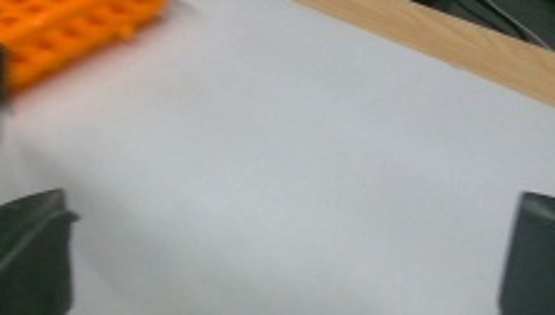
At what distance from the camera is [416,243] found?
0.283 metres

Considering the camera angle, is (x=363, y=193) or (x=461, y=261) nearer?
(x=461, y=261)

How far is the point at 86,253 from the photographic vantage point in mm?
275

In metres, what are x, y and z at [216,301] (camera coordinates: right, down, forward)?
(-0.030, 0.069, 0.256)

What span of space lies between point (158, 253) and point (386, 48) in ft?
0.778

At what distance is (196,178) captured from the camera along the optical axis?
0.316 meters

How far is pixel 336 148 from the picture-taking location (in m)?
0.336

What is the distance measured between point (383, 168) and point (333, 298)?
0.095 m

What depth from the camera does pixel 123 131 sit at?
1.139 feet

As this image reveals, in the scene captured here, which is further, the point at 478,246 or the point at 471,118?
the point at 471,118

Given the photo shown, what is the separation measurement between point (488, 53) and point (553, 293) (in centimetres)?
39.7

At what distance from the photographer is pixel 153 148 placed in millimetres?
335

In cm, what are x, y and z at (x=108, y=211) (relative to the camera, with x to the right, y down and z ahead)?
(-9.5, 3.0, 29.7)

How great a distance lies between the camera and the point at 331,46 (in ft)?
1.374

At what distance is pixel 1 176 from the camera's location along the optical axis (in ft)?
1.040

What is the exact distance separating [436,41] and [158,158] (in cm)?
25.7

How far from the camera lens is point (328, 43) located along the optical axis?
1.381ft

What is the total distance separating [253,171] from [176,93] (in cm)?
9.5

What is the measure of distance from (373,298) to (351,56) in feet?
0.678

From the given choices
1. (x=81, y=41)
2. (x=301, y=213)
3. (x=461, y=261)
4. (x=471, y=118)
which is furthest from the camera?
(x=81, y=41)

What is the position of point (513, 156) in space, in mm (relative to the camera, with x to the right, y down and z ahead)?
(137, 0, 330)

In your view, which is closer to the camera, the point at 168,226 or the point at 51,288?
the point at 51,288

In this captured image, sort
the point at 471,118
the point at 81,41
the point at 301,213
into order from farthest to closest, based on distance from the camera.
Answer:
the point at 81,41, the point at 471,118, the point at 301,213
